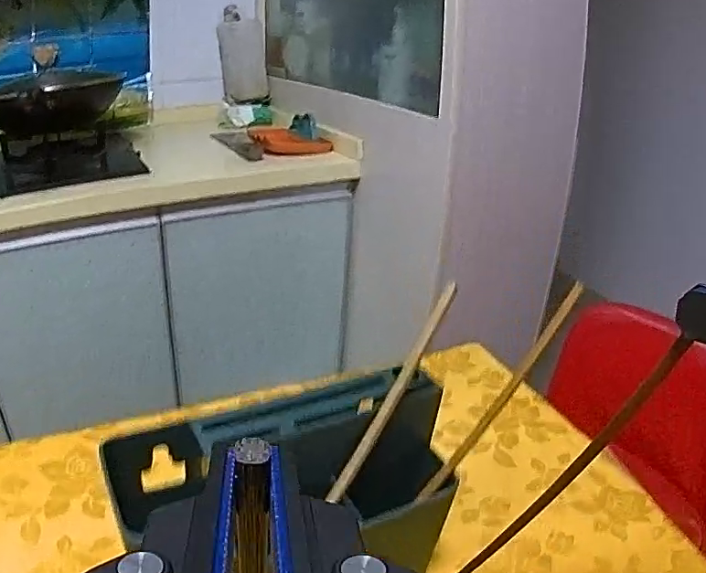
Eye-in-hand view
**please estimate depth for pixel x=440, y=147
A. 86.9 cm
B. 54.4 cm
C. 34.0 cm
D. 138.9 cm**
A.

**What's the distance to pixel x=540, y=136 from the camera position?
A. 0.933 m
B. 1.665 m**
A.

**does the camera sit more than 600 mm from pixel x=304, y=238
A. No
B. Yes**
B.

